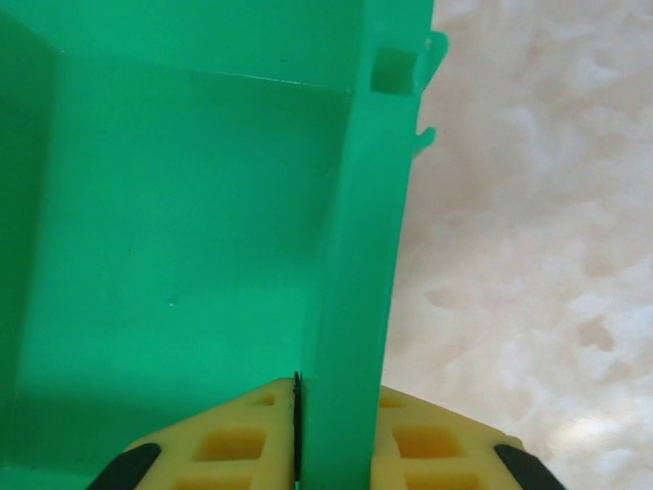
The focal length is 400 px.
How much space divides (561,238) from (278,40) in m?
0.114

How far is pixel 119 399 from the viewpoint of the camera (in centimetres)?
13.9

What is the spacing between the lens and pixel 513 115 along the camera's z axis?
0.138 meters

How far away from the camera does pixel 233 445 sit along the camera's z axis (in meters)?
0.070

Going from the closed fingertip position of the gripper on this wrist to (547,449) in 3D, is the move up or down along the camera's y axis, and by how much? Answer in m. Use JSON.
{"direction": "down", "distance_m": 0.035}

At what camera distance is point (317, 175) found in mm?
136

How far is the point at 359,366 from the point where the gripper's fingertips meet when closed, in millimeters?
40

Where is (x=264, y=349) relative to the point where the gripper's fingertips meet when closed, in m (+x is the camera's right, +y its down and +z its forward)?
(-0.022, -0.001, 0.045)

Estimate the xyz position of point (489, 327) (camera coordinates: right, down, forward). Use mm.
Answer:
(57, 27, 139)

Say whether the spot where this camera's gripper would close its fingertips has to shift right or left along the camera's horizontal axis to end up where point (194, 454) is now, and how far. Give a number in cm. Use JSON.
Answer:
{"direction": "left", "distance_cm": 2.1}

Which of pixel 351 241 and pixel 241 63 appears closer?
pixel 351 241

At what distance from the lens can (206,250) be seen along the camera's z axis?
0.137m

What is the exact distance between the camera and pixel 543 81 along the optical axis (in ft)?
0.450

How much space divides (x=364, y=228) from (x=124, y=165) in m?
0.112

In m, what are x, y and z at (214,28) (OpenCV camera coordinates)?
(-0.032, -0.063, 0.114)

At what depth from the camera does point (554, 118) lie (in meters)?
0.137

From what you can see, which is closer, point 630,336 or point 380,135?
point 380,135

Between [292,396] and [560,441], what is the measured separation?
0.114 meters

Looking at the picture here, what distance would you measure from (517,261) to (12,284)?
17.1 centimetres

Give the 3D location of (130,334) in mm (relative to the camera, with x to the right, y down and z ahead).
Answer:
(-68, 29, 138)

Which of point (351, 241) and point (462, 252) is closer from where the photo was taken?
point (351, 241)

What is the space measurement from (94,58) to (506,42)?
0.141m

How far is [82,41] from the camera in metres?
0.129

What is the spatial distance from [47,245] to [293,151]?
3.57 inches

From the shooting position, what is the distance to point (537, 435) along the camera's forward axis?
0.140 m
